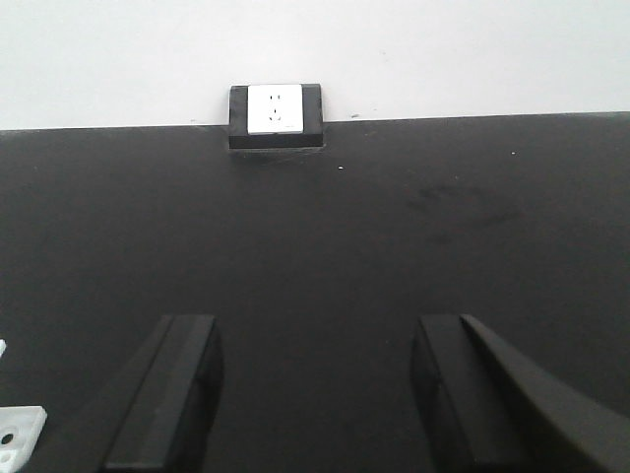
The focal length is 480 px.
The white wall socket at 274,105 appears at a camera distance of 75.4 cm.
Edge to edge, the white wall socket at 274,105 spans 8.6 cm.
